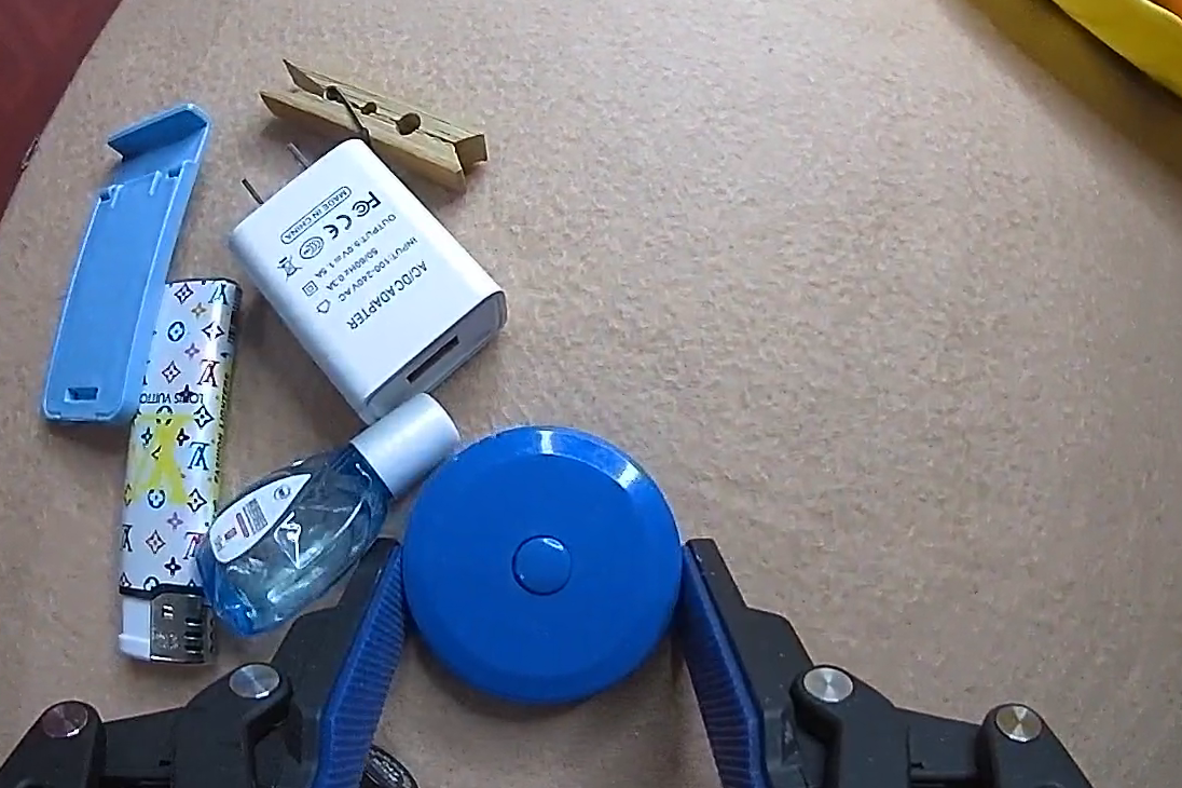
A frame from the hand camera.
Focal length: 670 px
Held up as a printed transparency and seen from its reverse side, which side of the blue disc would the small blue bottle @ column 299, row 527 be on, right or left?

right

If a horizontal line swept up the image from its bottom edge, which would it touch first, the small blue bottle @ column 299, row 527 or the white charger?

the small blue bottle

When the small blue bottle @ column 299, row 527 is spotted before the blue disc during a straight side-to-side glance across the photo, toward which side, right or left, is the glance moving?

right

